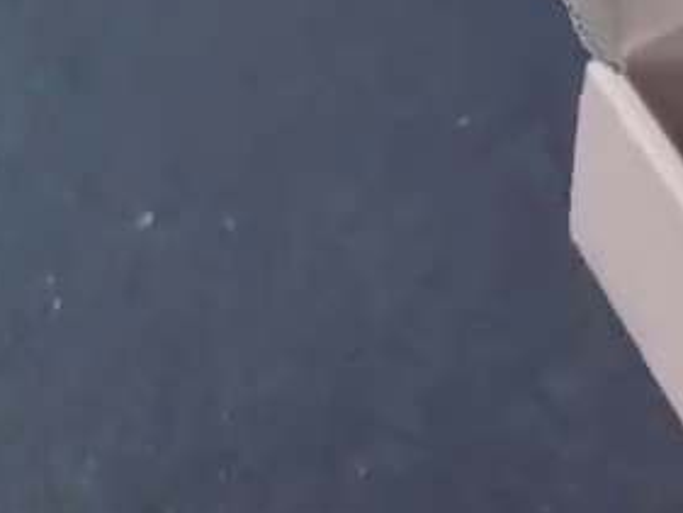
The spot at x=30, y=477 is 0.000 m above the table.
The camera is 0.332 m above the table.
